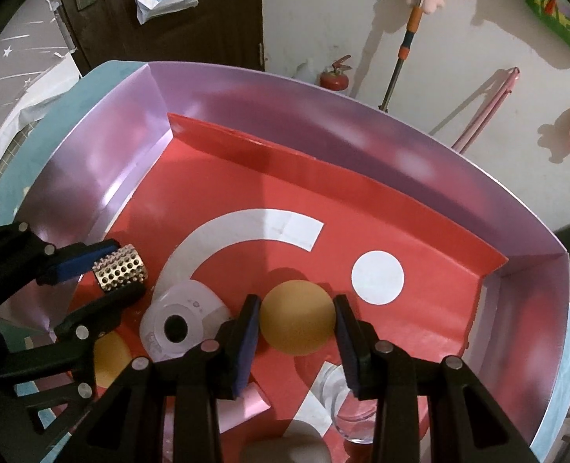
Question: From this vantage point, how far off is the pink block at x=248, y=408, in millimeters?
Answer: Looks like 93 mm.

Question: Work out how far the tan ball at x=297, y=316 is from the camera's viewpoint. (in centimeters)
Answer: Looks like 10.7 cm.

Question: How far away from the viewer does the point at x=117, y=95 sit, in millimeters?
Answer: Looks like 115 mm.

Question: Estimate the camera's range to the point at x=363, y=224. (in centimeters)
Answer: About 14.0 cm.

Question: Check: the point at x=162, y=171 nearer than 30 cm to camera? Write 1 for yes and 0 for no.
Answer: 1

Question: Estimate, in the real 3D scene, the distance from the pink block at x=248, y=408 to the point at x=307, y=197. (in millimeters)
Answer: 124 mm

